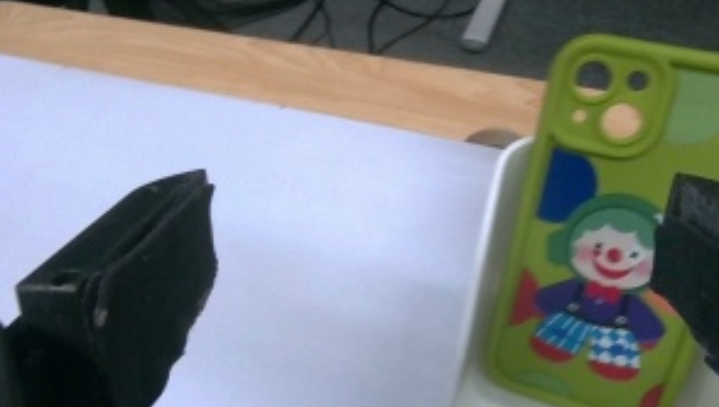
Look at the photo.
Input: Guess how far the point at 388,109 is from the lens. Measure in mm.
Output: 396 mm
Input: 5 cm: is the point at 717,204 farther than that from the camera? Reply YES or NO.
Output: YES
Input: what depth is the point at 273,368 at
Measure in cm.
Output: 26.1 cm
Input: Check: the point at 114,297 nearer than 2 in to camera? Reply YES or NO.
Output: NO
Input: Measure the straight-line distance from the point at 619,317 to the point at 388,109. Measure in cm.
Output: 23.5 cm
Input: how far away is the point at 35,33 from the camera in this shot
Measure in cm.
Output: 50.1 cm
